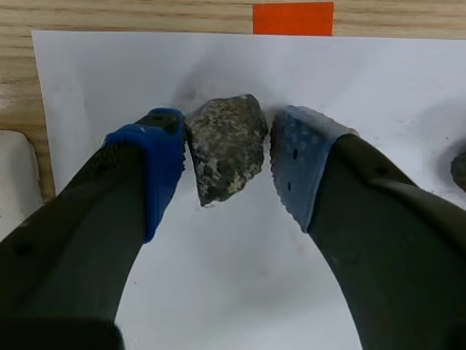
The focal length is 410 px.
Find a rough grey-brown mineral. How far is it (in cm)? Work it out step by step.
Location: (226, 130)
Endpoints: (220, 99), (239, 190)
Span in the image = √((239 - 220)² + (190 - 99)²) = 93 px
Real span ≈ 2.8 cm
Distance = focal length · real span / span in the image = 410 · 2.8 / 93 = 12.3 cm
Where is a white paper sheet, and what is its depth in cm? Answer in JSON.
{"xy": [230, 290], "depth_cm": 15.0}
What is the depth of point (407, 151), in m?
0.12
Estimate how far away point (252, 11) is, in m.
0.11
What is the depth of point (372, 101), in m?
0.12
